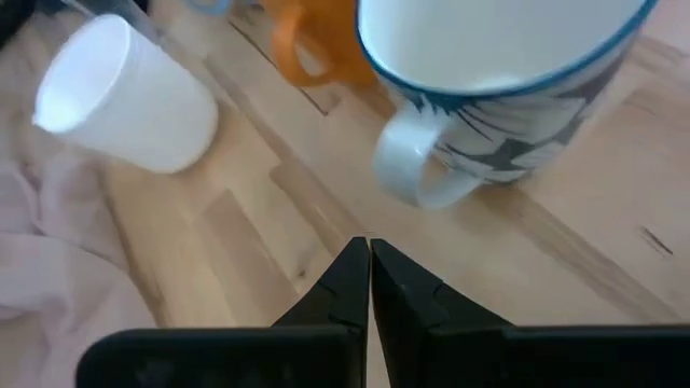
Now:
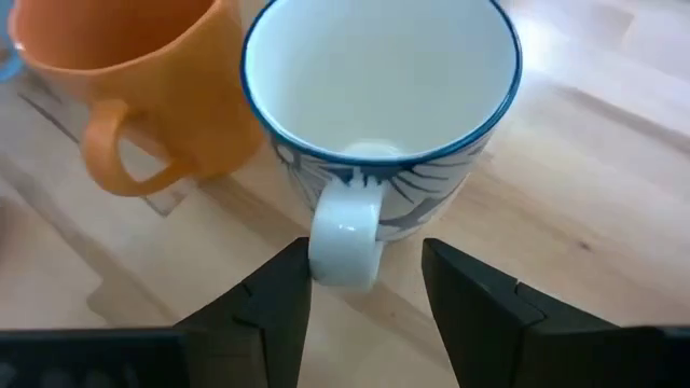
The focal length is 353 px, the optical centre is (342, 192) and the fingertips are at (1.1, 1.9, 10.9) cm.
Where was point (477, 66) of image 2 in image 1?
out of view
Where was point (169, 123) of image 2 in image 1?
[332, 27]
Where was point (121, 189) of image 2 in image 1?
[296, 79]
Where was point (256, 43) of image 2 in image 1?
out of view
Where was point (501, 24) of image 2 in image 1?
out of view
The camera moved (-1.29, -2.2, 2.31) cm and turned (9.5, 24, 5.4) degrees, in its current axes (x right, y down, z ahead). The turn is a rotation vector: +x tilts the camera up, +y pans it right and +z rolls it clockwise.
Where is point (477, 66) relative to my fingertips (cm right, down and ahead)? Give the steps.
In image 1: out of view, so can't triangulate
Depth by eye ≈ 12.1 cm
Right of the camera = (x - centre x) · depth / focal length = (477 - 342) · 12.1 / 353 = 4.6 cm
Down from the camera = (y - centre y) · depth / focal length = (66 - 192) · 12.1 / 353 = -4.3 cm
Offset = (right, down, depth) - fingertips = (4.6, -4.3, 12.1) - (1.1, 1.9, 10.9) = (3.5, -6.2, 1.2) cm
Would the fingertips close on that exact spot? no
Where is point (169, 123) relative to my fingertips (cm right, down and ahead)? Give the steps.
In image 1: (332, 27)
Lens distortion: small
With the camera's turn undone = (332, 27) rotated by (-9.5, -24, -5.4) degrees = (164, 89)
Parallax in y = 89 - 123 = -34 px
Pixels from centre = 89 - 192 = -103 px
Depth = (focal length · move down - pixels from centre · move ahead) / parallax = (353 · (-2.2) - (-103) · 2.31) / (-34) = (-776.6 - (-237.93)) / (-34) = -538.67 / (-34) = 15.8 cm
Right of the camera = (x - centre x) · depth / focal length = (169 - 342) · 15.8 / 353 = -7.7 cm
Down from the camera = (y - centre y) · depth / focal length = (123 - 192) · 15.8 / 353 = -3.1 cm
Offset = (right, down, depth) - fingertips = (-7.7, -3.1, 15.8) - (1.1, 1.9, 10.9) = (-8.8, -5.0, 4.9) cm
Would the fingertips close on that exact spot? no
